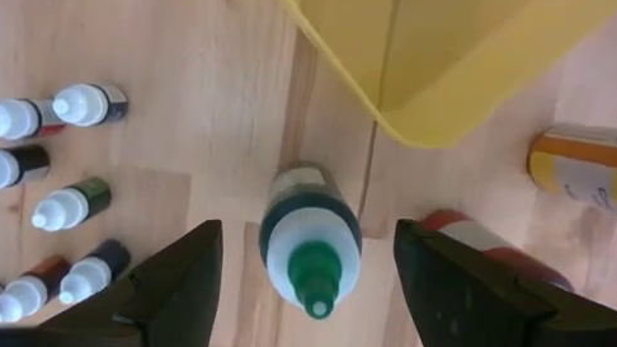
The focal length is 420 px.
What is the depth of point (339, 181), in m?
0.211
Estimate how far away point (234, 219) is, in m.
0.216
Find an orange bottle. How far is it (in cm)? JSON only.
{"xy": [615, 167], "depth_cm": 15.0}
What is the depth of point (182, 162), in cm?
21.2
